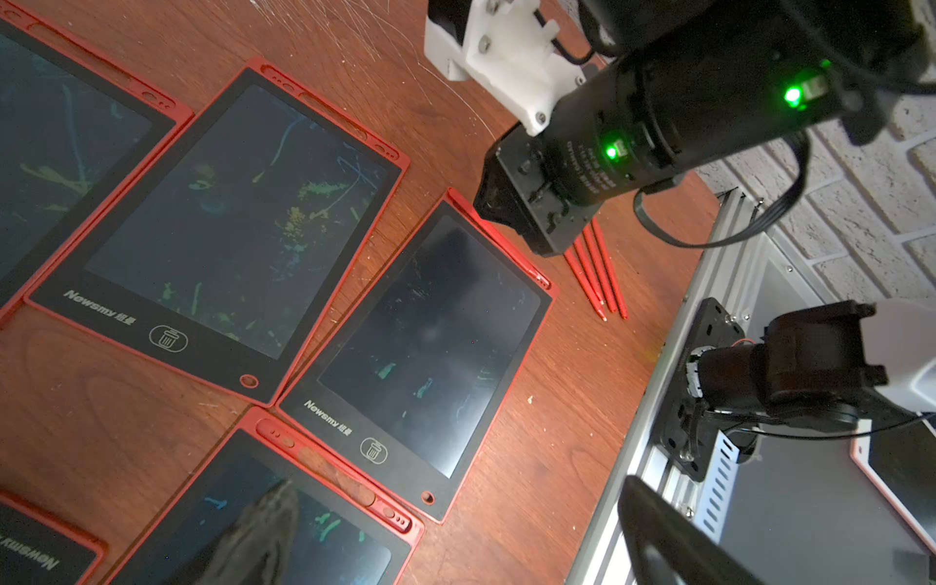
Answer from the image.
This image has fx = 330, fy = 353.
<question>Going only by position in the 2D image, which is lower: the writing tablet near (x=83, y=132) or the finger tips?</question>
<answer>The finger tips</answer>
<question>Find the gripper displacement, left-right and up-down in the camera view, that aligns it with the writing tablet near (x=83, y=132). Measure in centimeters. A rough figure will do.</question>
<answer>Left by 25 cm and up by 8 cm</answer>
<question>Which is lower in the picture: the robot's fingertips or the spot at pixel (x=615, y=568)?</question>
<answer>The spot at pixel (x=615, y=568)</answer>
